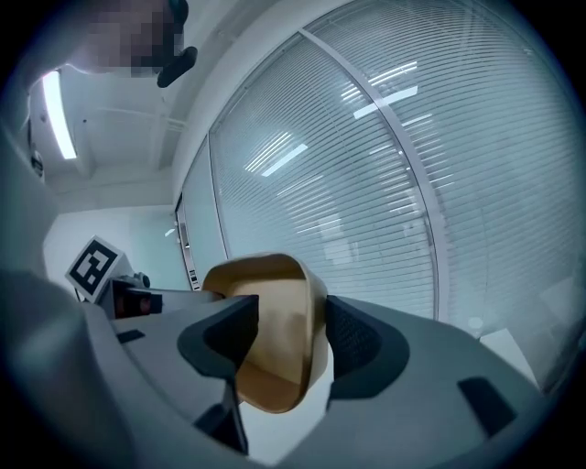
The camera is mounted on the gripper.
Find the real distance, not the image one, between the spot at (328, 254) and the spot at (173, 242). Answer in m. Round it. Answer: Approximately 2.91m.
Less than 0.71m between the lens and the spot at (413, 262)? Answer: yes
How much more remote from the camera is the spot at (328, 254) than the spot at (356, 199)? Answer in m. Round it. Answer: 0.08m farther.
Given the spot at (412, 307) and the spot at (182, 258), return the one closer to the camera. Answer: The spot at (412, 307) is the nearer one.
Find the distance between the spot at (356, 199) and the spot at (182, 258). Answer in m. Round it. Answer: They're about 2.98m apart.
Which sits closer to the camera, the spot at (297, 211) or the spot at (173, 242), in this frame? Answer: It looks like the spot at (297, 211) is nearer.
